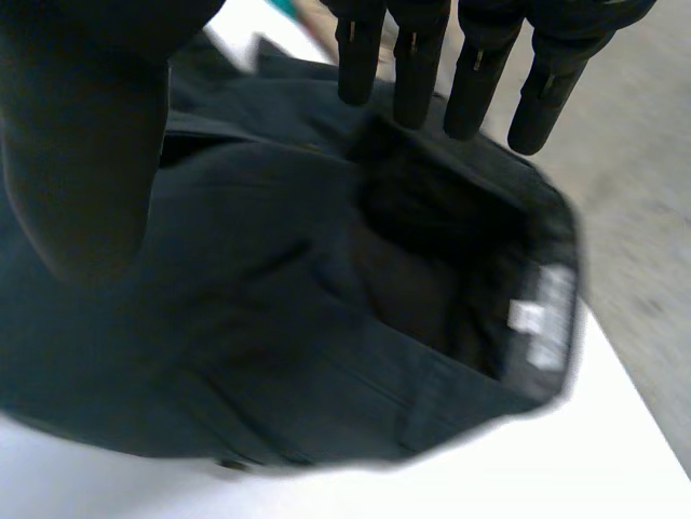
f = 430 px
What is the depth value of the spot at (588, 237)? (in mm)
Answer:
654
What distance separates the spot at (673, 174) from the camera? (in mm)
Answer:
577
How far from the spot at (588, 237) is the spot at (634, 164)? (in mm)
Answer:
119
